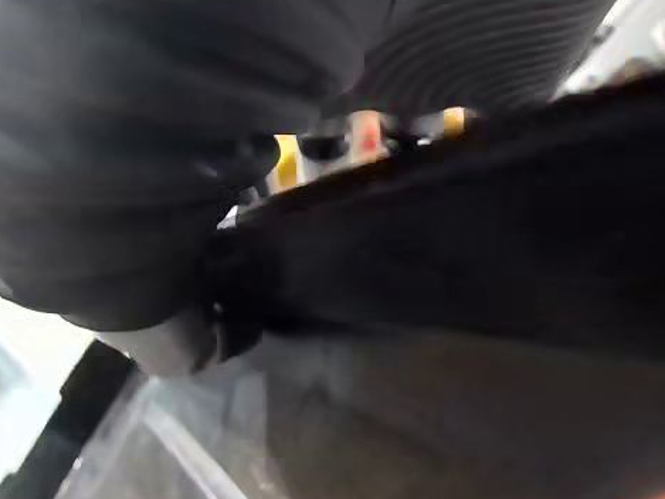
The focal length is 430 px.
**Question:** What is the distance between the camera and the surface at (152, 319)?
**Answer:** 7.8 cm

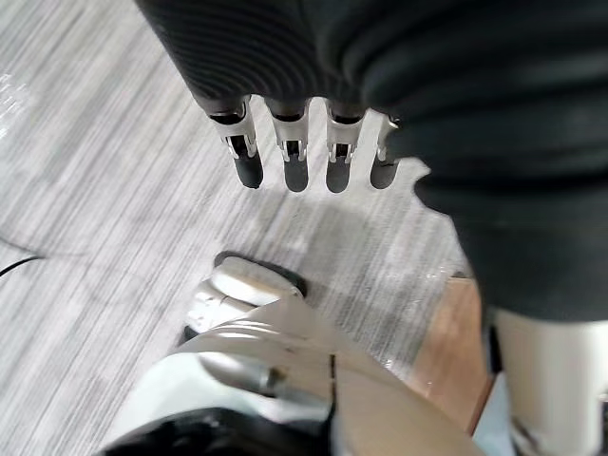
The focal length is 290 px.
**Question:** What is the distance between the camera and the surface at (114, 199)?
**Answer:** 50.4 cm

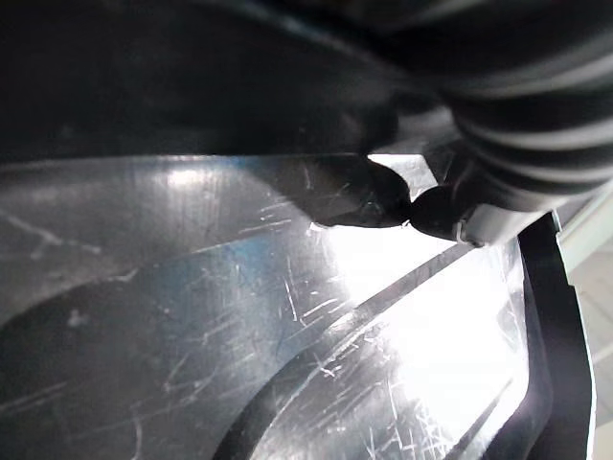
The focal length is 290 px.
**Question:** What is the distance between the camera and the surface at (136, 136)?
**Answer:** 7.1 cm

